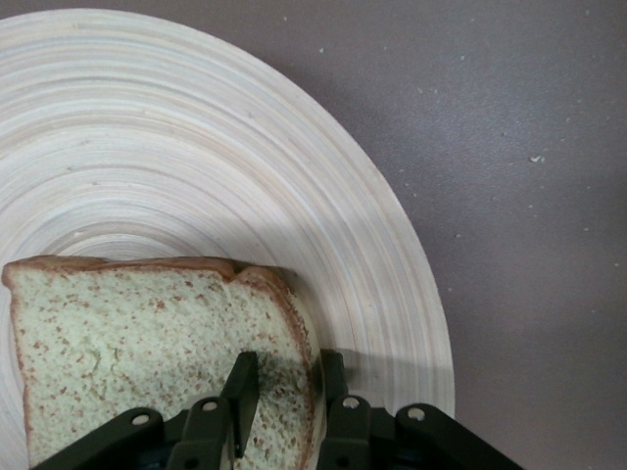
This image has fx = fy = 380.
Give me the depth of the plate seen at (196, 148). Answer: 15.9 cm
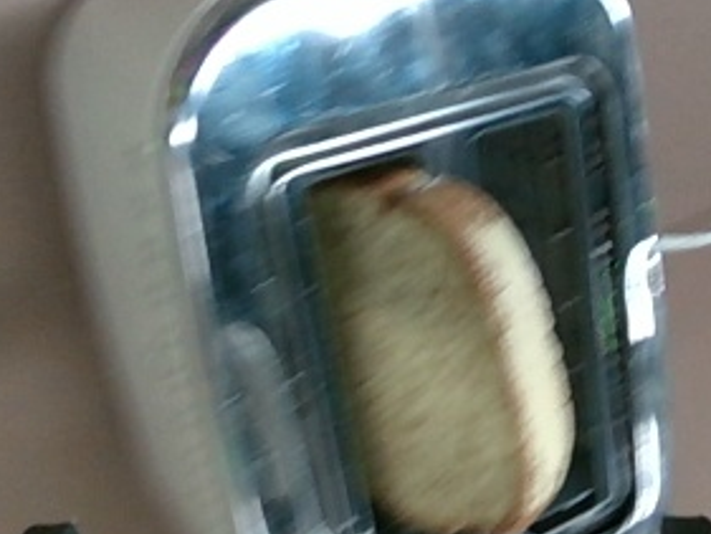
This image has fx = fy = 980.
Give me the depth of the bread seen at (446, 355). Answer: 26.0 cm
